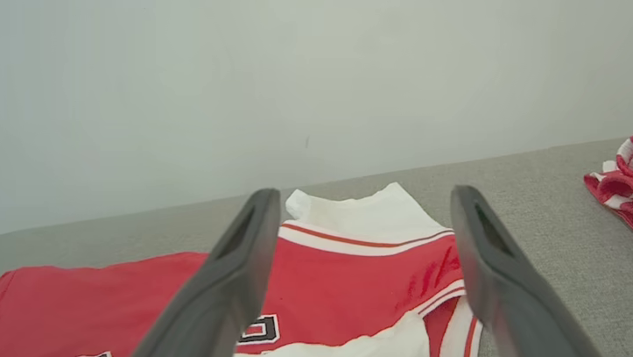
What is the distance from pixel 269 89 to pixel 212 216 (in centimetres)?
25.7

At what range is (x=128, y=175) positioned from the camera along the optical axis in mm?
783

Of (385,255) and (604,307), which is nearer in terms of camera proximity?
(604,307)

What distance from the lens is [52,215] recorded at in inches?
33.10

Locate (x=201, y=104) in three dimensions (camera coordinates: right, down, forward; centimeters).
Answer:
(-17.7, -11.6, 71.0)

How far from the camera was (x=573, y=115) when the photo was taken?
60.7 cm

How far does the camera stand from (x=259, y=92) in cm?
68.5

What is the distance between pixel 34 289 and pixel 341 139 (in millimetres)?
431

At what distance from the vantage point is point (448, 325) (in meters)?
0.26

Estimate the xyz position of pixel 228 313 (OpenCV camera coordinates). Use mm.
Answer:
(-16, 25, 81)

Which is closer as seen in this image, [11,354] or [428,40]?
[11,354]

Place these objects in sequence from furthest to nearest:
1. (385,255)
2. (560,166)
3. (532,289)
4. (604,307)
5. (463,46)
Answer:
(463,46) → (560,166) → (385,255) → (604,307) → (532,289)

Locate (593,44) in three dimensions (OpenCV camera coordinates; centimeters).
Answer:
(39.5, -19.4, 56.7)

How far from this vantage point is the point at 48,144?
785mm

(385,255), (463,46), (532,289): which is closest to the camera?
(532,289)

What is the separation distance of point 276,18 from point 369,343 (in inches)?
20.35

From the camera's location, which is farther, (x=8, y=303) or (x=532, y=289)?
(x=8, y=303)

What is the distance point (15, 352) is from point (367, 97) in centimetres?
50.2

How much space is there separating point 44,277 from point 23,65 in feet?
1.48

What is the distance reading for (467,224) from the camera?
0.308 feet

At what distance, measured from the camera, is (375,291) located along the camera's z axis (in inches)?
11.47

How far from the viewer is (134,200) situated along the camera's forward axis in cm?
79.9

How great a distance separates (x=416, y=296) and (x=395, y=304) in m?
0.01
